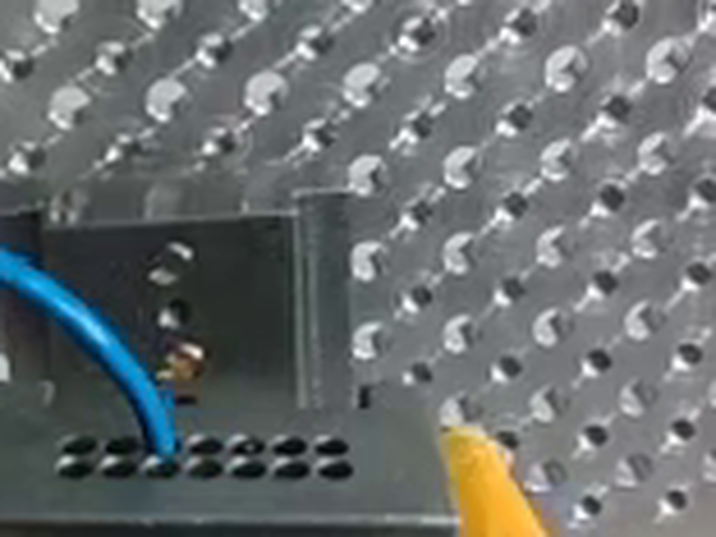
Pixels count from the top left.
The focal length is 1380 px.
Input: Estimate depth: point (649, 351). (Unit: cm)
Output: About 31.9 cm
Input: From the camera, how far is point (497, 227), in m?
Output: About 0.299 m
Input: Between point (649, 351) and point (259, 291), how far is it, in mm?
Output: About 191 mm
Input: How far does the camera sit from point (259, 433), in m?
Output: About 0.141 m
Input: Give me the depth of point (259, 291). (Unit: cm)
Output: About 14.4 cm
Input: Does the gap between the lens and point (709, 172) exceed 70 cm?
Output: No
